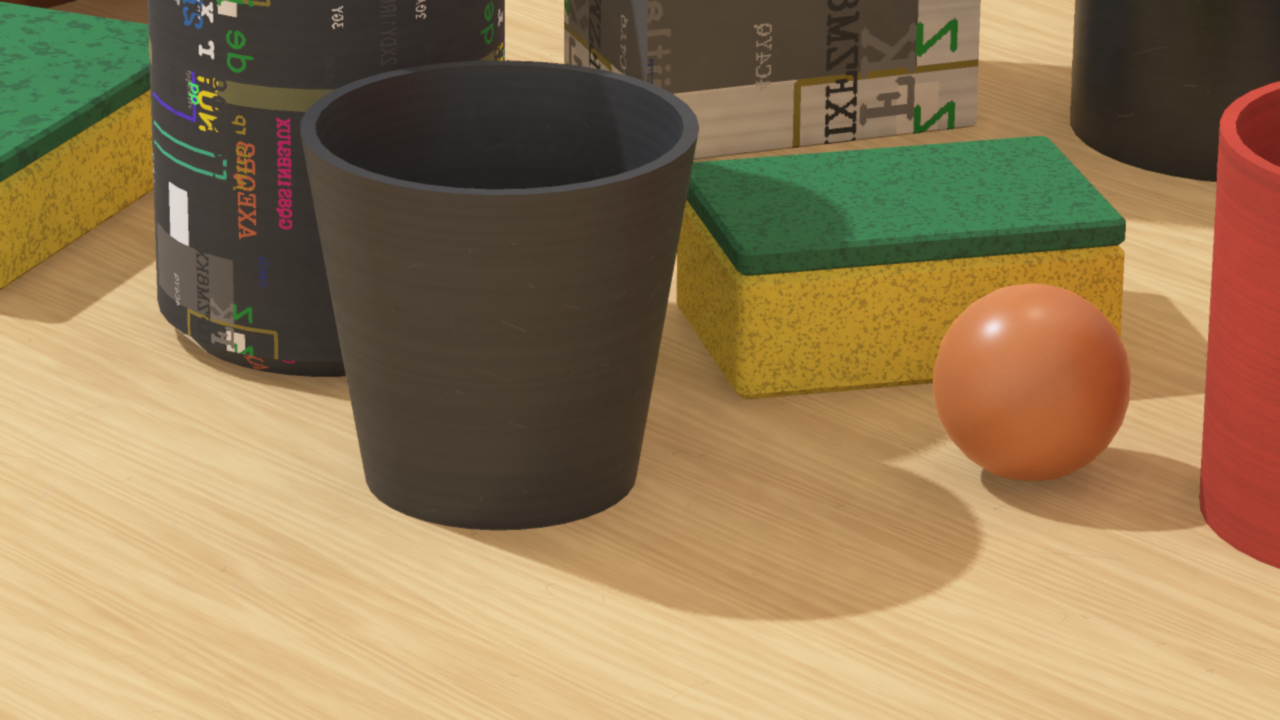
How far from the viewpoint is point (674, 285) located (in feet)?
3.579

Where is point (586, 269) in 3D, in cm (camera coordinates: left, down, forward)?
(1.0, -1.7, 94.2)

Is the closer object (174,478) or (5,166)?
(174,478)

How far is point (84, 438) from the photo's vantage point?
1.009 m

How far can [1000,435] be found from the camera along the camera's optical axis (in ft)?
3.195

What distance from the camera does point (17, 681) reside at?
2.968 ft

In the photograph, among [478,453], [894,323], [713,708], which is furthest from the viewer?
[894,323]

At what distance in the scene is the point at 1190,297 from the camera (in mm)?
1087

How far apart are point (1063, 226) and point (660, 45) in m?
0.153

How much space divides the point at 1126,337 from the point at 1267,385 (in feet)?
0.400

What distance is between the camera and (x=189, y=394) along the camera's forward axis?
1.031 metres

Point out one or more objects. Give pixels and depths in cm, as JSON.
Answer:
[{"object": "sponge", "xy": [880, 256], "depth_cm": 102.3}]

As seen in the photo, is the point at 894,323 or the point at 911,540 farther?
the point at 894,323

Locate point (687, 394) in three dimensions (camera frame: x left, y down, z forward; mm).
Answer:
(-10, 7, 1033)

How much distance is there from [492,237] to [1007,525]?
0.122 meters

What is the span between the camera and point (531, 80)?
99.9 centimetres

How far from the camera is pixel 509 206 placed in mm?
930

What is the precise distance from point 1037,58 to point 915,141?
7.1 cm
